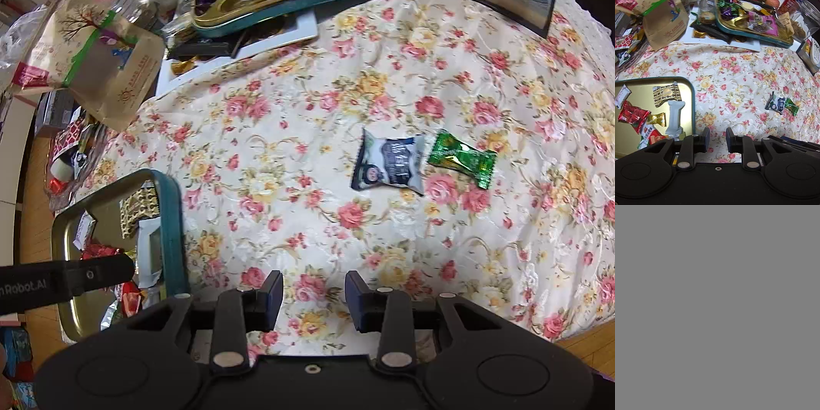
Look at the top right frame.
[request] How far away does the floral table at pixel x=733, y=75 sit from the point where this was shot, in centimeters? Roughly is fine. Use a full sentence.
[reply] The camera sees the floral table at pixel x=733, y=75 at a depth of 31 centimeters.
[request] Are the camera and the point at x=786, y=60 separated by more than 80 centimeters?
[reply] no
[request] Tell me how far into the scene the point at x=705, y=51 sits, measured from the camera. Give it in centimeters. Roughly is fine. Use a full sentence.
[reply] From the lens, the point at x=705, y=51 is about 30 centimeters away.
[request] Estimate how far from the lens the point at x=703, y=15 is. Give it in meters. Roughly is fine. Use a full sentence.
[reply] The range from the camera to the point at x=703, y=15 is 0.28 meters.
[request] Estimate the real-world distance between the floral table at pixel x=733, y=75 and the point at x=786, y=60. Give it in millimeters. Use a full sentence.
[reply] As the crow flies, the floral table at pixel x=733, y=75 to the point at x=786, y=60 is 207 millimeters.
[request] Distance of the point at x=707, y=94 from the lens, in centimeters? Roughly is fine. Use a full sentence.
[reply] In camera coordinates, the point at x=707, y=94 has a depth of 29 centimeters.
